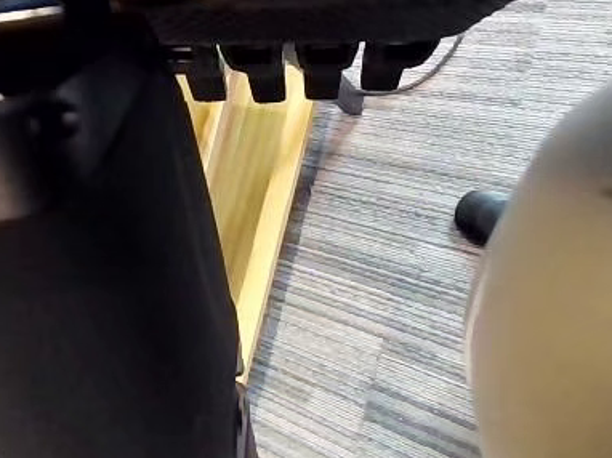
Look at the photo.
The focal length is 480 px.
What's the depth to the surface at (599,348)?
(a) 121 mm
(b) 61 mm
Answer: (a) 121 mm
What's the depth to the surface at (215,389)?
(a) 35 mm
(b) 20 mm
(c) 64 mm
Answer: (c) 64 mm
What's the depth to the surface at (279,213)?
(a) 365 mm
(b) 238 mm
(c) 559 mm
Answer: (c) 559 mm
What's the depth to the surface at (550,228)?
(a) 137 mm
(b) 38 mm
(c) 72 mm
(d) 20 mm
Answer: (a) 137 mm
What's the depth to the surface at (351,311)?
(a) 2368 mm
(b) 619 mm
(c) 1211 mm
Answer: (b) 619 mm
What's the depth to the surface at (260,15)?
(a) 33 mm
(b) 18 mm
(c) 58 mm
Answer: (c) 58 mm
